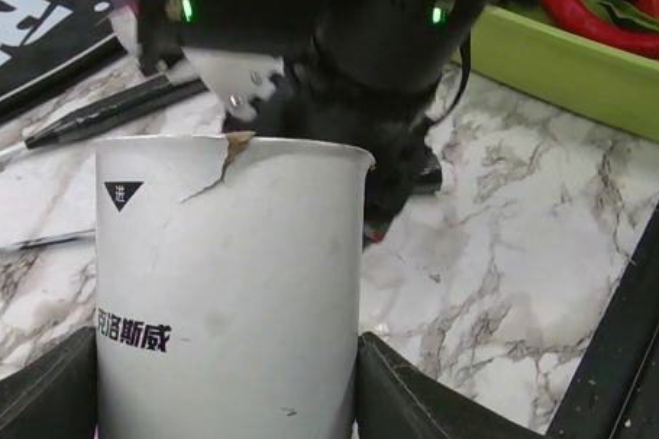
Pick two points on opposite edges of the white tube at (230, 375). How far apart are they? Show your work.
True size ~ 5.5 cm
Edge pixels: (100, 375), (351, 375)
Size in pixels = 351 - 100 = 251 px
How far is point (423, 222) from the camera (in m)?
0.442
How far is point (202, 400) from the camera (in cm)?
11.1
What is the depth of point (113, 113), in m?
0.510
